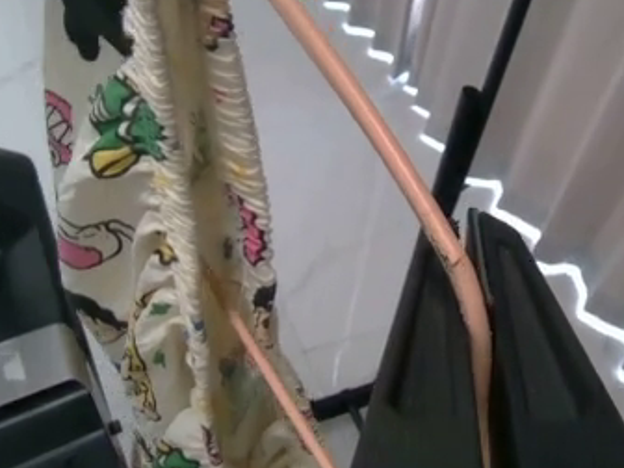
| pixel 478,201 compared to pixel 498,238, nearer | Pixel 498,238 |
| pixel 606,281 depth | 1.3 m |
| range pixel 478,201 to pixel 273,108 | 0.7 m |
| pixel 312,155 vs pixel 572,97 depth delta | 0.4 m |
